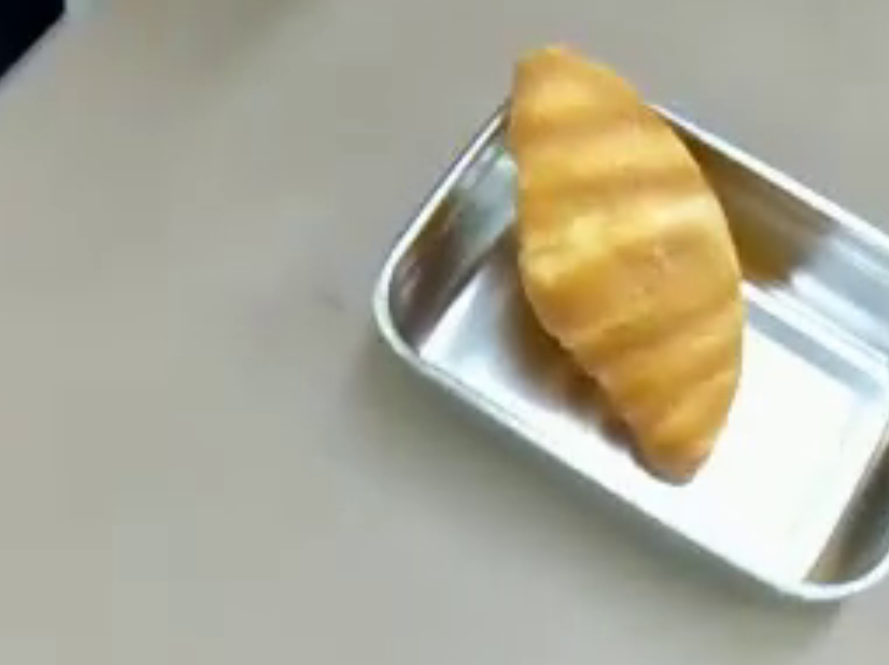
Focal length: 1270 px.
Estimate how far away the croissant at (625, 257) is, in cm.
41.9
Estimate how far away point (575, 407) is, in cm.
44.1
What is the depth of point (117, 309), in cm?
44.4
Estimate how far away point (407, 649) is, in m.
0.416
